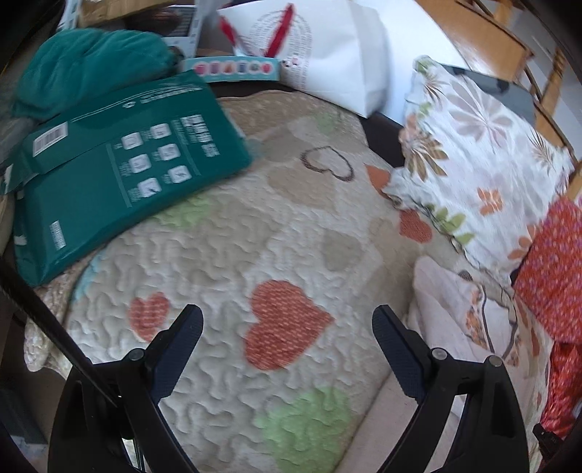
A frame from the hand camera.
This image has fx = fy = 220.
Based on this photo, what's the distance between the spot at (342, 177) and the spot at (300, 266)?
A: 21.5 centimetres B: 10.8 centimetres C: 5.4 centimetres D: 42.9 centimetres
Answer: A
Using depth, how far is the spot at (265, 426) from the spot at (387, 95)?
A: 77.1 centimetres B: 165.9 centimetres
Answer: A
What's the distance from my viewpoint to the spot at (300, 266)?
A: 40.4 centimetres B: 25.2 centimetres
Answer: B
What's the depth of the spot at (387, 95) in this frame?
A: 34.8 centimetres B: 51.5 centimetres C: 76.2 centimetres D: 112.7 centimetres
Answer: B
